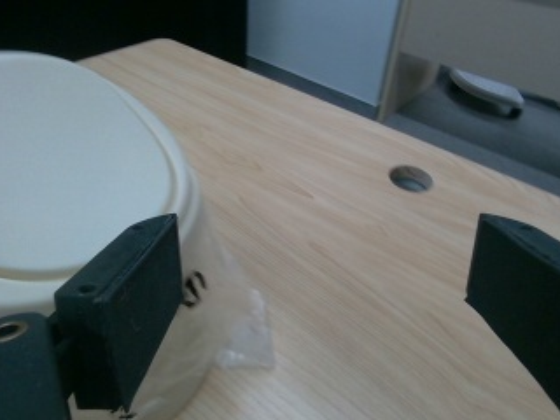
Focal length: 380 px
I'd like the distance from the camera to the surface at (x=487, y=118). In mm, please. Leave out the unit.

1713

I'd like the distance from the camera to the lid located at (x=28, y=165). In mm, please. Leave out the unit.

142

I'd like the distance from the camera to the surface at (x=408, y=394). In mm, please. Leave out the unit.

248

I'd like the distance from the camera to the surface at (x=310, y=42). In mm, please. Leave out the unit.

1647

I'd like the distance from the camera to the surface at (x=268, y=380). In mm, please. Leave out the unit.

254

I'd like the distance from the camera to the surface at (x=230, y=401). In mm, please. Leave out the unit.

244

